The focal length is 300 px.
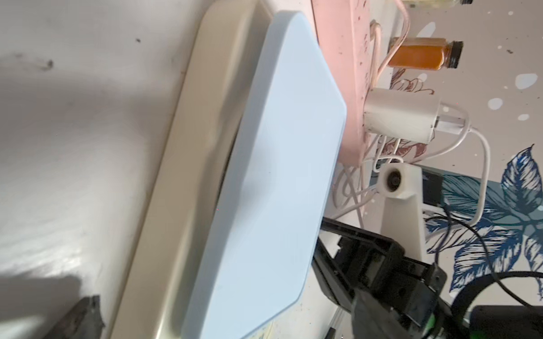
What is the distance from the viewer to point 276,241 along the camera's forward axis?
0.136m

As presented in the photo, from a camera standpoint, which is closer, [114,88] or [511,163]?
[114,88]

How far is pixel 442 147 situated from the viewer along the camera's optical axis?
766 millimetres

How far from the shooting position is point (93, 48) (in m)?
0.073

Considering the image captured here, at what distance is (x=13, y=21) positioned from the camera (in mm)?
55

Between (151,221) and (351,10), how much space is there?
0.555ft

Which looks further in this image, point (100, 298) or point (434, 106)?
point (434, 106)

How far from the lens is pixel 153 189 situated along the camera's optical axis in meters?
0.110

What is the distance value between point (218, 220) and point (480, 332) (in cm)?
27.6

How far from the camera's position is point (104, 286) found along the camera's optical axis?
100 millimetres

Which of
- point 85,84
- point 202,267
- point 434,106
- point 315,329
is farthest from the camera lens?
point 315,329

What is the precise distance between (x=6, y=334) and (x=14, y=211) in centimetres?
3.2

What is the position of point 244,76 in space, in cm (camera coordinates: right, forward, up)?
(-1.0, 10.4, 3.1)

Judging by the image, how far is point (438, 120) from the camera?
11.74 inches

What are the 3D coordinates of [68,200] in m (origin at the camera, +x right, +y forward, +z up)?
(-0.058, 0.079, -0.009)

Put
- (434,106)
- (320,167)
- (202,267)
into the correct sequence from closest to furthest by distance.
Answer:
1. (202,267)
2. (320,167)
3. (434,106)

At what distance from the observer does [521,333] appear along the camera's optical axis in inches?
10.40

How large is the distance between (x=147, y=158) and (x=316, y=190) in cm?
9.5

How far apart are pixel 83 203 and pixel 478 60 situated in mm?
840

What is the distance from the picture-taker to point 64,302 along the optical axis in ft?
0.285

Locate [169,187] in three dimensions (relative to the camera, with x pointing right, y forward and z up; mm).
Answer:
(-36, 103, -6)

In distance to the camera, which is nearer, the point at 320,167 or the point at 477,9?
the point at 320,167
